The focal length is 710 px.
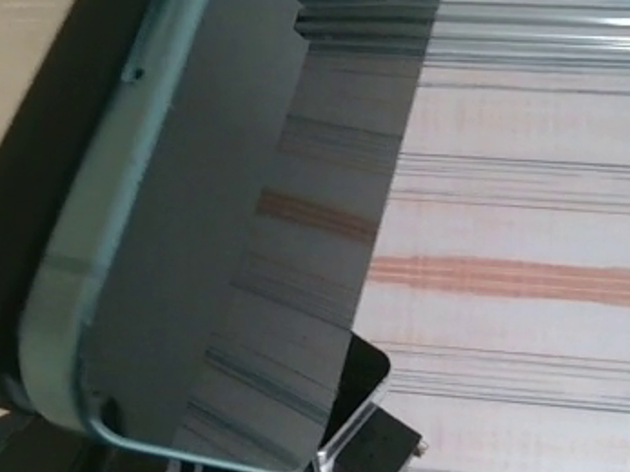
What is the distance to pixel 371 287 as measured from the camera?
711 mm

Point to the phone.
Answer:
[249,209]

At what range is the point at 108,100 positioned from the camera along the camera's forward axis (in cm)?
7.0

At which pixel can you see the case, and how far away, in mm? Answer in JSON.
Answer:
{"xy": [22, 227], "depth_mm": 67}

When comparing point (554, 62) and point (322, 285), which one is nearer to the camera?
point (322, 285)

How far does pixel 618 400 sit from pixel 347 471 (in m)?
0.562

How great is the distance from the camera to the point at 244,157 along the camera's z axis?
8.7cm

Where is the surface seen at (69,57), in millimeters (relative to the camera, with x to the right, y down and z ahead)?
(-25, -18, 73)

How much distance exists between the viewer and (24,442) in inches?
4.67

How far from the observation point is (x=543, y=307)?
694mm

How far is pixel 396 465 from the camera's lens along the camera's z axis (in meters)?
0.197

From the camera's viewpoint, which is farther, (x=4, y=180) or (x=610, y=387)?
(x=610, y=387)

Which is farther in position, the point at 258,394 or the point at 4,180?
the point at 258,394

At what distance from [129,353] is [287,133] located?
3.9 cm

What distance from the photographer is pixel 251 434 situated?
103 mm

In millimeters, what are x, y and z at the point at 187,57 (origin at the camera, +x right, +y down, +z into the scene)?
(-13, -18, 73)

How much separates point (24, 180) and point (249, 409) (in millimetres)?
48

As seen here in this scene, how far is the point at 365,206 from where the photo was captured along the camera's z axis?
4.95 inches

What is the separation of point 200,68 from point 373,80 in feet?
0.155
